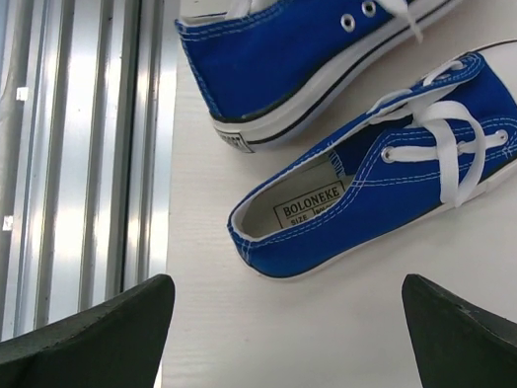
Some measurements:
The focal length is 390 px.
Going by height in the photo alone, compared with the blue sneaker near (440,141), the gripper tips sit lower.
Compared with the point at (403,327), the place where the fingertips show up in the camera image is higher.
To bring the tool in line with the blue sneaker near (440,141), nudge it right.
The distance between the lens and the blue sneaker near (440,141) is 8.6 inches.
